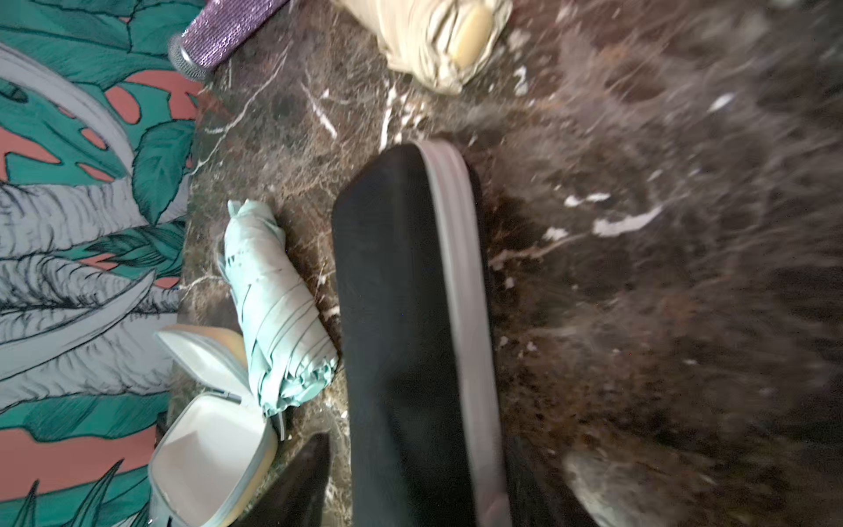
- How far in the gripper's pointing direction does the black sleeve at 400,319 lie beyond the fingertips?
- 0.025m
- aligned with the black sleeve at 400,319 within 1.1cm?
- nope
